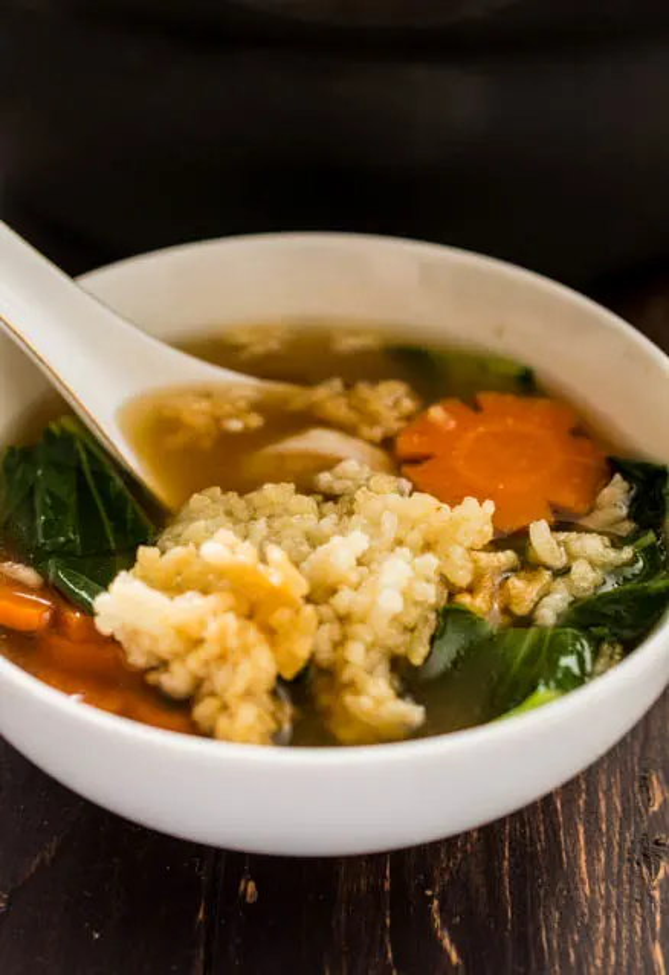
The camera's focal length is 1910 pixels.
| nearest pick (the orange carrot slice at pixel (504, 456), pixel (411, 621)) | Pixel (411, 621). |
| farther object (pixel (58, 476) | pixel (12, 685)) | Pixel (58, 476). |
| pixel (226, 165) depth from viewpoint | 343 millimeters. |
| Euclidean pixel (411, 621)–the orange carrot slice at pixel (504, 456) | 55 millimeters. |
